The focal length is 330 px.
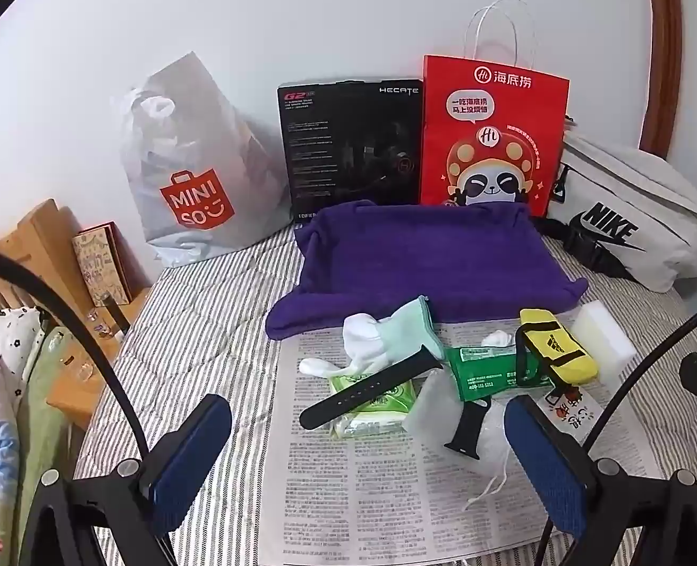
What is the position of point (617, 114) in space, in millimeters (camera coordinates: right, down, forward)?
(567, -382, 452)

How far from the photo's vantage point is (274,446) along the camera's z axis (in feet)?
0.857

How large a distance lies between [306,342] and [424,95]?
37.3cm

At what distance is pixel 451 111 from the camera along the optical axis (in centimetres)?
41.7

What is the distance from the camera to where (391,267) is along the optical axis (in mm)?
438

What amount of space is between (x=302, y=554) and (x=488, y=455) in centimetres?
17.6

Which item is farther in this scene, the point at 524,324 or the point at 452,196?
the point at 452,196

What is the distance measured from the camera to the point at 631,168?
13.49 inches

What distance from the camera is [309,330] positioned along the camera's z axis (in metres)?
0.366

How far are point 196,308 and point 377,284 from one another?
249 millimetres

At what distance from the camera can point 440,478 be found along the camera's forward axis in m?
0.224

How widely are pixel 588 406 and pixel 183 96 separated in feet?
1.816

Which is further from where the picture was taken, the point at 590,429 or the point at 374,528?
the point at 590,429

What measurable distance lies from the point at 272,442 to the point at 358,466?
0.268 feet

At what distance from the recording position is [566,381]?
0.249 m

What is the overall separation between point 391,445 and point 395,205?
1.190ft

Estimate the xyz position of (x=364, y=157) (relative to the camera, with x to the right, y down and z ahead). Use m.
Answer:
(0.022, -0.192, 0.475)

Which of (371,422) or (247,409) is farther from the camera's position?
(247,409)

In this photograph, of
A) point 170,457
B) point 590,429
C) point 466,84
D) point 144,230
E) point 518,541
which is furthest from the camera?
point 144,230

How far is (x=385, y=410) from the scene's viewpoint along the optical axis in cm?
26.1

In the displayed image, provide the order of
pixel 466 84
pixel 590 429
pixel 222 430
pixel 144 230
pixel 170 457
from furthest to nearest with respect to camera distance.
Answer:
1. pixel 144 230
2. pixel 466 84
3. pixel 590 429
4. pixel 222 430
5. pixel 170 457

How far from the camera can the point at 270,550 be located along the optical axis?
0.184 metres

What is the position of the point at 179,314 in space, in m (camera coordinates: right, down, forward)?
(-0.236, 0.041, 0.411)
